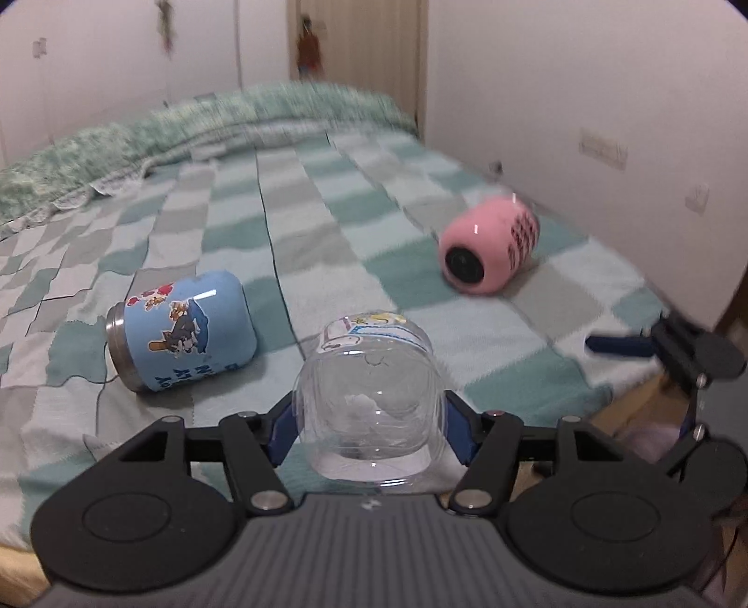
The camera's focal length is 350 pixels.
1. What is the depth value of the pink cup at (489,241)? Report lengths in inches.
12.3
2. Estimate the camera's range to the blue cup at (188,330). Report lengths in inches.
8.9
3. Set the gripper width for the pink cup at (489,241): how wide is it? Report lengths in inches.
3.1
